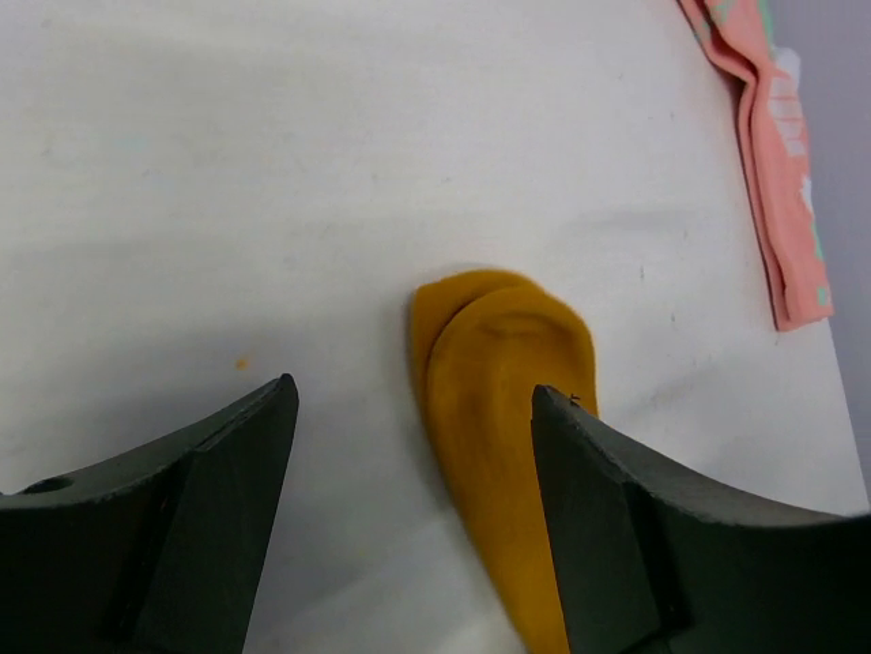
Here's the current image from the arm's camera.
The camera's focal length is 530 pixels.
- does the mustard sock at (x=491, y=337) fall within 3 cm of gripper tips
A. No
B. Yes
- A
